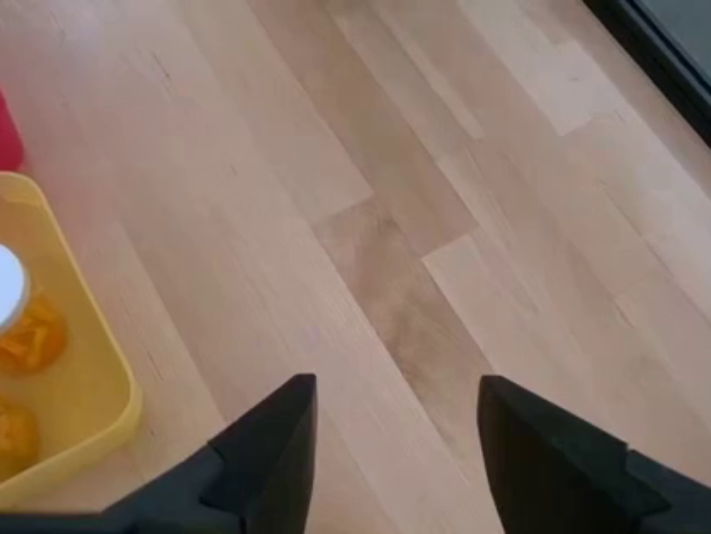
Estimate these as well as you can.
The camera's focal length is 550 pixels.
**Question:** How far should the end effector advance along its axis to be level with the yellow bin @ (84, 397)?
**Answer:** About 13.9cm, forward only.

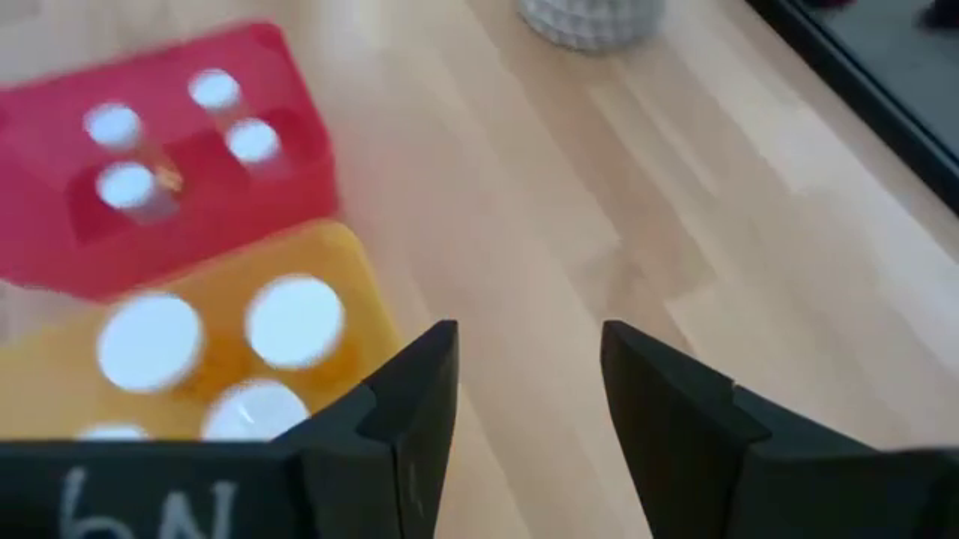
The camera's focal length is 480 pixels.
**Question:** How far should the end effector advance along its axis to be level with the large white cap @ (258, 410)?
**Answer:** About 7.7cm, forward only.

